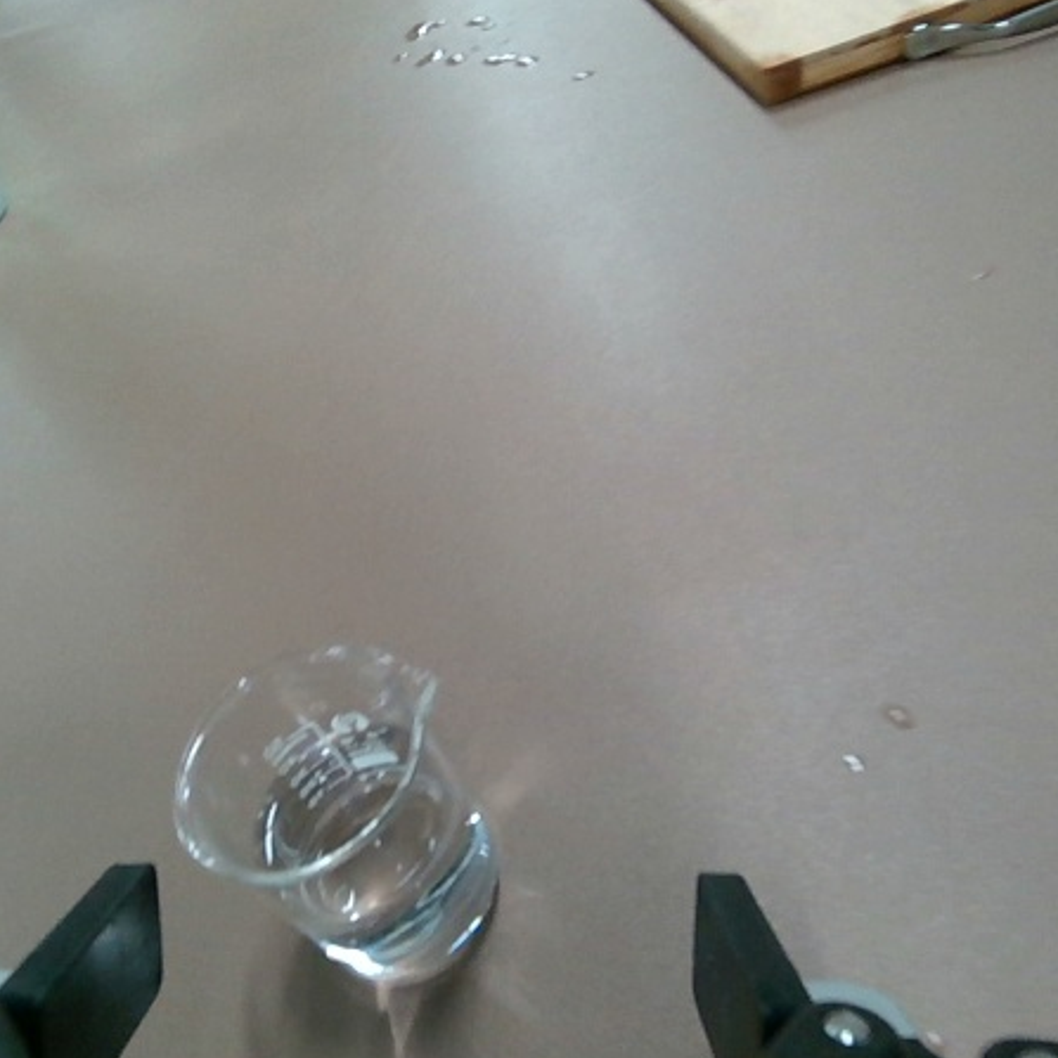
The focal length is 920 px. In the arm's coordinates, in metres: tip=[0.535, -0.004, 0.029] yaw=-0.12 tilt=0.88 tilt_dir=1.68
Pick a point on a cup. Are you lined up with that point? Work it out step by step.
Cup: pixel (318, 796)
Spot straight below the gripper: (490, 956)
Gap right in the image ≈ -0.032 m
Gap up in the image ≈ 0.029 m
Image right, in the arm's axes = (cos(yaw), sin(yaw)) = (cos(-0.12), sin(-0.12)) = (0.993, -0.120)
Image up, in the arm's axes = (-sin(yaw), cos(yaw)) = (0.120, 0.993)
Move = gap right * image right + gap up * image up = -0.032 * (0.993, -0.120) + 0.029 * (0.120, 0.993) = (-0.028, 0.033) m
Goal = tip + move = (0.535, -0.004) + (-0.028, 0.033) = (0.507, 0.029) m
Length of the move = sqrt((-0.028)^2 + 0.033^2) = 0.043 m
Lined up (within 0.02 m)? 0.043 >= 0.02, so no
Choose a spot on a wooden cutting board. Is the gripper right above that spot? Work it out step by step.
Wooden cutting board: pixel (786, 39)
Spot straight below the gripper: (490, 956)
Gap right in the image ≈ 0.144 m
Gap up in the image ≈ 0.370 m
Image right, in the arm's axes = (cos(yaw), sin(yaw)) = (cos(-0.12), sin(-0.12)) = (0.993, -0.120)
Image up, in the arm's axes = (-sin(yaw), cos(yaw)) = (0.120, 0.993)
Move = gap right * image right + gap up * image up = 0.144 * (0.993, -0.120) + 0.370 * (0.120, 0.993) = (0.187, 0.350) m
Goal = tip + move = (0.535, -0.004) + (0.187, 0.350) = (0.722, 0.346) m
Length of the move = sqrt(0.187^2 + 0.350^2) = 0.397 m
Lined up (within 0.02 m)? 0.397 >= 0.02, so no
